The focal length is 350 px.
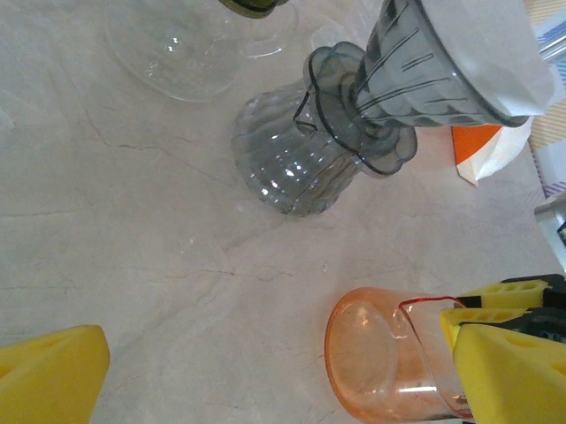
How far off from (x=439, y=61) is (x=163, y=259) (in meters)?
0.186

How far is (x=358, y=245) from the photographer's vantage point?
330mm

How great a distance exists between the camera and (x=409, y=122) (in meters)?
0.193

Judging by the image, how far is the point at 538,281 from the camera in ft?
0.751

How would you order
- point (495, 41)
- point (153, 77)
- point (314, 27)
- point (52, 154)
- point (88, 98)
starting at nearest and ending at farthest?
point (495, 41) < point (52, 154) < point (88, 98) < point (153, 77) < point (314, 27)

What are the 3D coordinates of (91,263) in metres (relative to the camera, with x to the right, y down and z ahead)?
(-0.107, 0.029, 0.198)

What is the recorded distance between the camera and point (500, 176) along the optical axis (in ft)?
1.893

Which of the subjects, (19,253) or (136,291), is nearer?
(19,253)

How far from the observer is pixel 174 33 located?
27.9cm

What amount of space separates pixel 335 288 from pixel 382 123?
0.148 m

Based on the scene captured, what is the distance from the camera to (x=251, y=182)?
26.3 centimetres

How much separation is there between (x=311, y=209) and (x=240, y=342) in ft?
0.370

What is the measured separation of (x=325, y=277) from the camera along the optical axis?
0.966 ft

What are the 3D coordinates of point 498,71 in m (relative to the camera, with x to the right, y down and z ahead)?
(0.089, -0.057, 0.139)

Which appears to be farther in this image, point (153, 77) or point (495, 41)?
point (153, 77)

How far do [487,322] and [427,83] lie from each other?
146 millimetres

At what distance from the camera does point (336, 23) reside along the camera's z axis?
16.77 inches
